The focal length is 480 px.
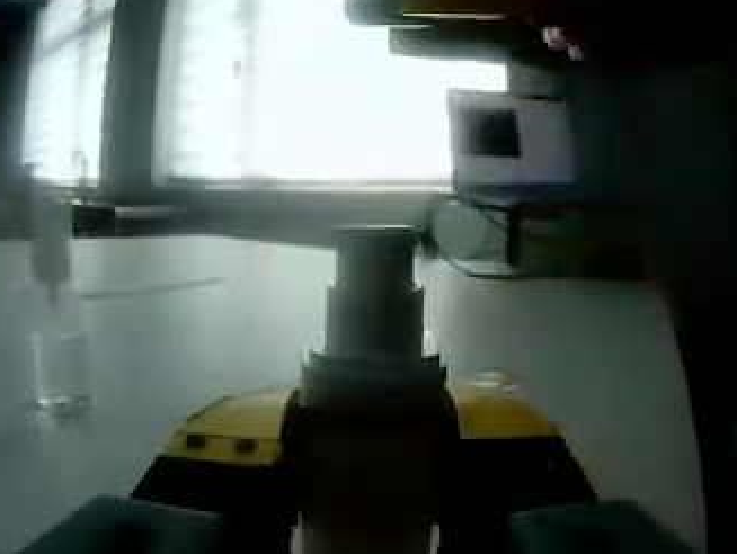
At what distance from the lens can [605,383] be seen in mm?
290

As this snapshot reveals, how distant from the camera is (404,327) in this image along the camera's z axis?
9.6 centimetres

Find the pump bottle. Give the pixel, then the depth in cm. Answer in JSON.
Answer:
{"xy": [363, 532], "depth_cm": 9.7}

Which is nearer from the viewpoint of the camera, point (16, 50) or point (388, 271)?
point (388, 271)

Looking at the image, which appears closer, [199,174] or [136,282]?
[136,282]

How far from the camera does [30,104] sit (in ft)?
10.50

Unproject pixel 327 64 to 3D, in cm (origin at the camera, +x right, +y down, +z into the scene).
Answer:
(-14.8, -78.2, 163.9)

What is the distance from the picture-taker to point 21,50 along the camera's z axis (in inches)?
132.77

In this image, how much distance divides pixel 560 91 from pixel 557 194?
307mm

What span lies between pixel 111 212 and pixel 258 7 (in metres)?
1.07

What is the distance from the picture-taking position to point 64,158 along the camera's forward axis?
2.82 meters

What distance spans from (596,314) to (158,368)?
0.43 metres

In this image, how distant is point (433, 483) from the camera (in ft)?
0.32

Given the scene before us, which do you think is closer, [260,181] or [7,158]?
[260,181]

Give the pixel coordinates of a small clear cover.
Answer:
[61,368]

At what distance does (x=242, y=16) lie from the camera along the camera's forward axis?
1.84 metres

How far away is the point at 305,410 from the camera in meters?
0.10

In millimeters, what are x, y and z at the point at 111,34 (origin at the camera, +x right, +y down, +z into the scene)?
(-1627, -1457, 2405)

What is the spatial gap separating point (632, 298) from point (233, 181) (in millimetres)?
1695
